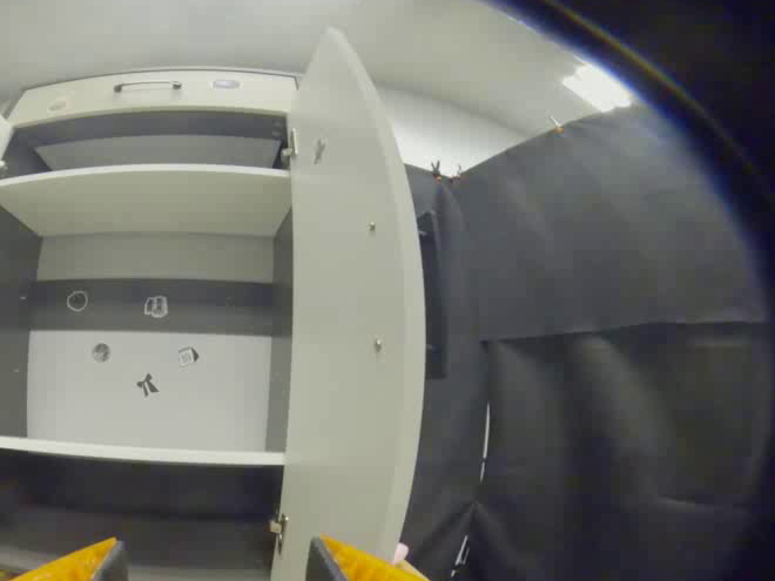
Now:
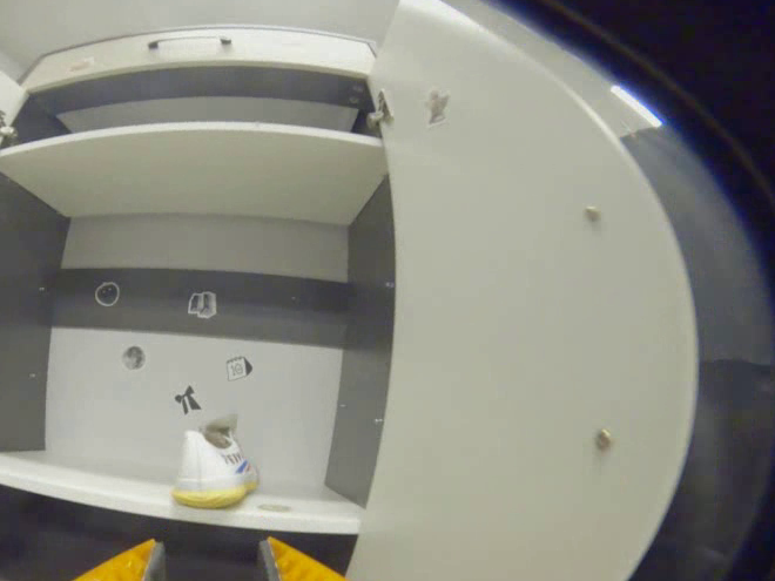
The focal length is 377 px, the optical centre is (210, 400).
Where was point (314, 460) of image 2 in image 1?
[253, 428]
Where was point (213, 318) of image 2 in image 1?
[165, 317]
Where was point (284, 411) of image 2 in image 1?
[227, 389]
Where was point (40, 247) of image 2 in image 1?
[21, 262]
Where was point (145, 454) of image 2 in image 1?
[114, 433]
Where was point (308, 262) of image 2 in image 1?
[241, 268]
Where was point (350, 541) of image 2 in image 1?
[283, 468]
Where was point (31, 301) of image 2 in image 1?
[13, 308]
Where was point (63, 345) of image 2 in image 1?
[41, 345]
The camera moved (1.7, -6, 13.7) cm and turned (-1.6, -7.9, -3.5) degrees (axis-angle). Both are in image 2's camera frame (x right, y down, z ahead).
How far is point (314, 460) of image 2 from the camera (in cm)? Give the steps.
Match in image 1: (253, 428)
Lens distortion: too large to triangulate
Depth ≈ 59.5 cm
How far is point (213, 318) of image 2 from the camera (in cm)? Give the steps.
Match in image 1: (165, 317)
Lens distortion: too large to triangulate
Depth ≈ 59.9 cm
